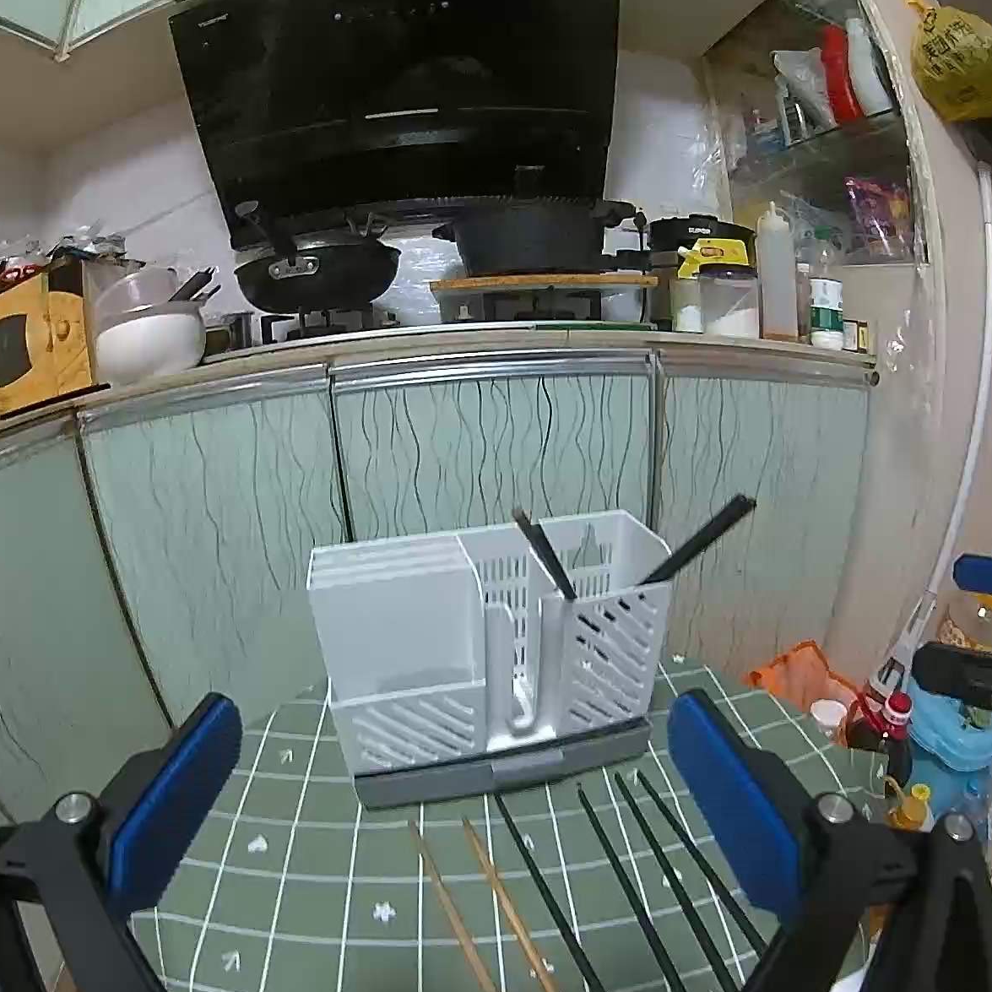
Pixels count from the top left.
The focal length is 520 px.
Operator: how wide would u say the white slotted utensil holder is
Give it in mm.
Robot: 168 mm
Operator: How far is it from the white slotted utensil holder at x=452, y=645 over to the wooden chopstick at x=485, y=862? Give it in mm.
Robot: 155 mm
Operator: Please report the distance between the lens and the wooden chopstick at x=485, y=862. Give it in mm.
Robot: 311 mm
